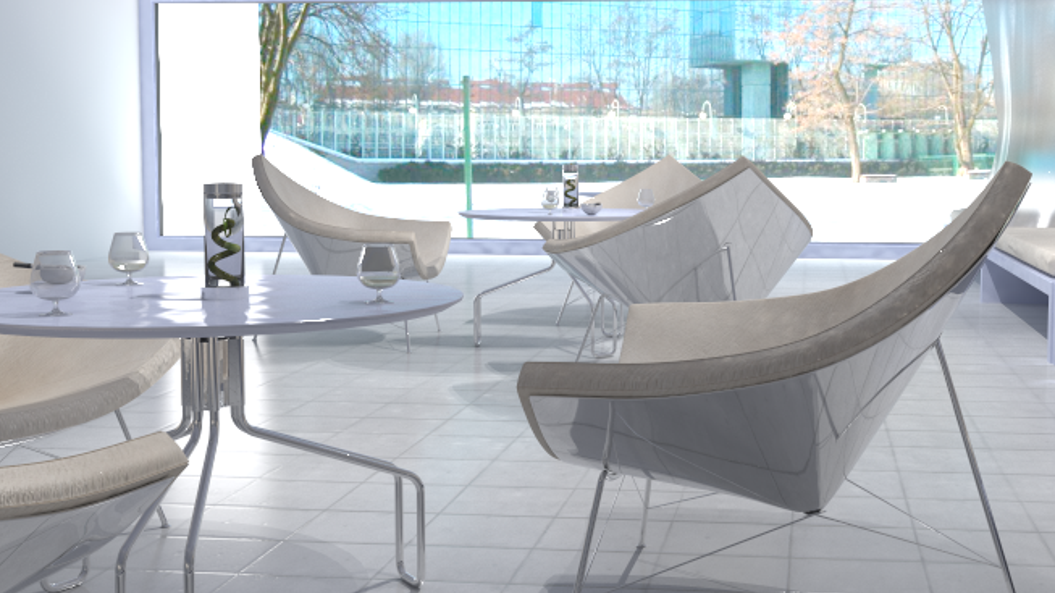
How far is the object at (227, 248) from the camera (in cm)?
229.7
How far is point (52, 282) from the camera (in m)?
2.020
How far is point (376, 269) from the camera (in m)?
2.208
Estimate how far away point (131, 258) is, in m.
2.490
